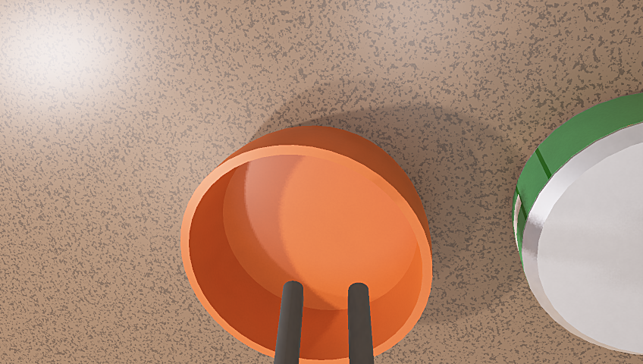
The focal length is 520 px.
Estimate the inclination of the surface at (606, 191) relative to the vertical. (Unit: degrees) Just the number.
90
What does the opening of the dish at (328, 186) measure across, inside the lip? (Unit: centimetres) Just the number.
8.6
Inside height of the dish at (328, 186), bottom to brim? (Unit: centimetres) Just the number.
2.8
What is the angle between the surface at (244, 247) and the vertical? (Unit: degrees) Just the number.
90
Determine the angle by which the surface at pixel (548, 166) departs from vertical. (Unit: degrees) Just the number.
0
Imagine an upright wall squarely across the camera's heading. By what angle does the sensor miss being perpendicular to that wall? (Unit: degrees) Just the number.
27
